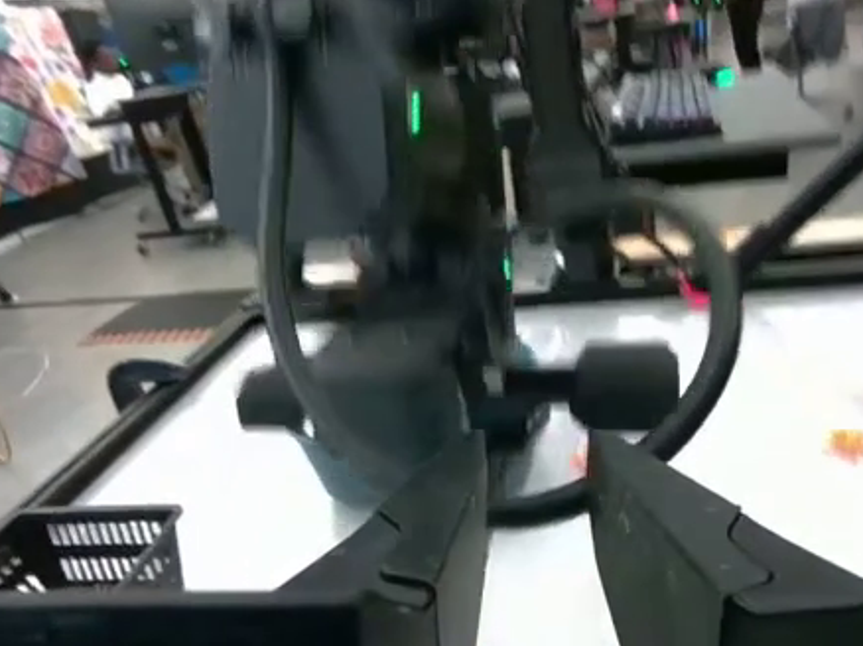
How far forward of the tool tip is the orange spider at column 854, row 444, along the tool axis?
about 9.6 in
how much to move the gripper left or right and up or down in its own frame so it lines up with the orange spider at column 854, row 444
8.4 in to the right, 5.1 in down
